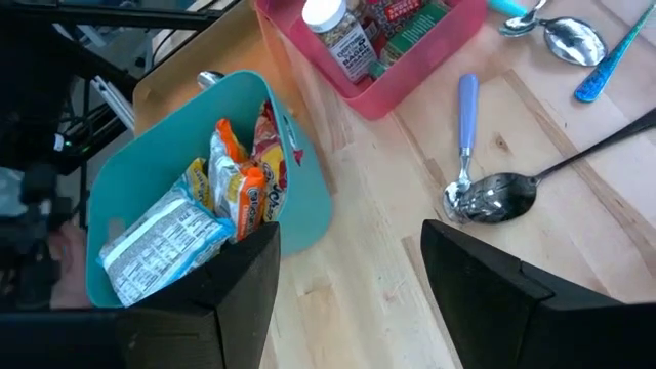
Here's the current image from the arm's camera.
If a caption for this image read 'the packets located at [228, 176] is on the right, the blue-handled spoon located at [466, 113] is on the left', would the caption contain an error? yes
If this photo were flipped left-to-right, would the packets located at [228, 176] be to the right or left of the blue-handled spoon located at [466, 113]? right
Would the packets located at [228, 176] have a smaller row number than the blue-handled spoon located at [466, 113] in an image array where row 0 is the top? no
